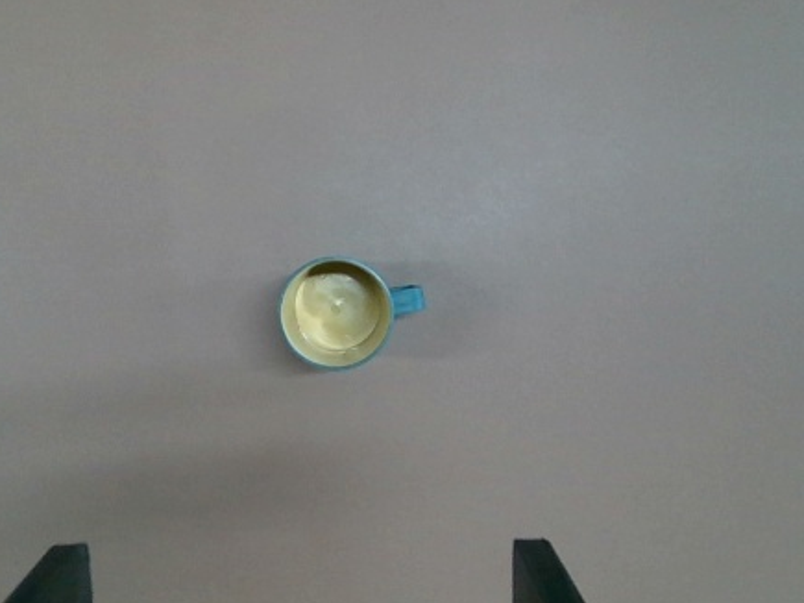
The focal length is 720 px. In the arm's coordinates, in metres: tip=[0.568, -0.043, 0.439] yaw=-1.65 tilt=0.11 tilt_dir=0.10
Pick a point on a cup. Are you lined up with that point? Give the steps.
Cup: at (341, 313)
Spot straight below the gripper: (342, 363)
Error right in the image: about -0.001 m
Error up in the image: about 0.038 m
Image right, in the arm's axes = (cos(yaw), sin(yaw)) = (cos(-1.65), sin(-1.65)) = (-0.079, -0.997)
Image up, in the arm's axes = (-sin(yaw), cos(yaw)) = (0.997, -0.079)
Move = error right * image right + error up * image up = -0.001 * (-0.079, -0.997) + 0.038 * (0.997, -0.079) = (0.038, -0.002) m
New position = tip + move = (0.568, -0.043) + (0.038, -0.002) = (0.606, -0.045) m
Length of the move = sqrt(0.038^2 + (-0.002)^2) = 0.038 m
Lined up (within 0.02 m)? 0.038 >= 0.02, so no
